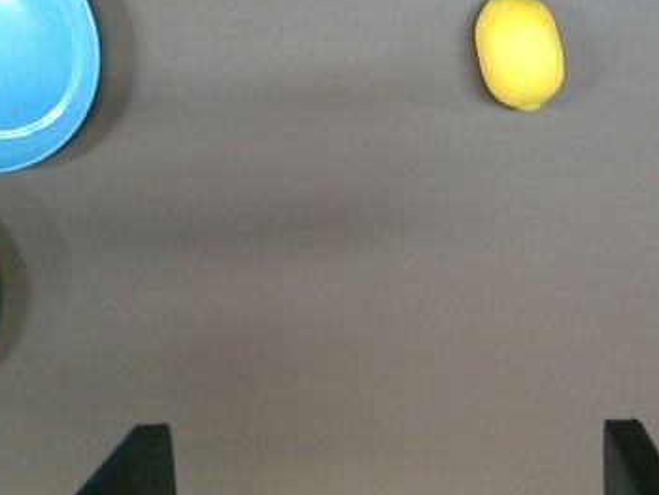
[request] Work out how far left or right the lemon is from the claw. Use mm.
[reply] right 71
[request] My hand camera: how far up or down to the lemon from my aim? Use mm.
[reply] up 97
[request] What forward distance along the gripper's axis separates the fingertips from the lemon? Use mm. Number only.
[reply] 362
